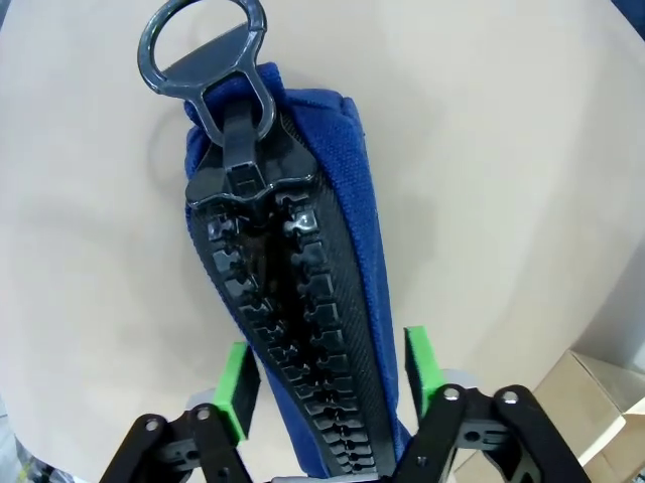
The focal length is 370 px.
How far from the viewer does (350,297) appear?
0.097 metres

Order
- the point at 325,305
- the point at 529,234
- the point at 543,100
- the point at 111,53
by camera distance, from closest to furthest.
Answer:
the point at 325,305 → the point at 111,53 → the point at 543,100 → the point at 529,234

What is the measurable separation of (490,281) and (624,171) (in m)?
0.134

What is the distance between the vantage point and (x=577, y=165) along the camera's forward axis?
19.0 centimetres

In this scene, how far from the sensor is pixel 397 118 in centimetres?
17.2

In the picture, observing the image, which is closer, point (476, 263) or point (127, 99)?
point (127, 99)

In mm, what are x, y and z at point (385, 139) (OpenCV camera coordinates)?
(31, -54, 176)

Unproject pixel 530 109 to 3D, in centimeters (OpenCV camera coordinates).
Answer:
(11.7, -7.8, 17.3)

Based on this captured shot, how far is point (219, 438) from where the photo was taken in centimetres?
9.2

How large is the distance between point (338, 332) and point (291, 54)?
0.128 m

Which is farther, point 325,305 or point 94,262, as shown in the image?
point 94,262

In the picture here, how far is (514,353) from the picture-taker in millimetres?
250

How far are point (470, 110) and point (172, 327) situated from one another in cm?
21.3

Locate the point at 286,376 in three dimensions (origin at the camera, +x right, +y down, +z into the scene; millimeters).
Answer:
(-11, 40, 108)

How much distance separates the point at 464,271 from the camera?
212mm

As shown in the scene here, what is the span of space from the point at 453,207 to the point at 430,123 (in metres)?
0.049

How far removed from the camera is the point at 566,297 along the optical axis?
9.16 inches

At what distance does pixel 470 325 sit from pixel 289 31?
0.209m

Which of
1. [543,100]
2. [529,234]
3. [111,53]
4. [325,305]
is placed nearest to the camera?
[325,305]

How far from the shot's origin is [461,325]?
0.230 meters

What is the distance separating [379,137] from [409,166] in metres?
0.022

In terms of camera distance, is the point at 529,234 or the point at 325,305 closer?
the point at 325,305

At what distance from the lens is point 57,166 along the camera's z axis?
0.163m
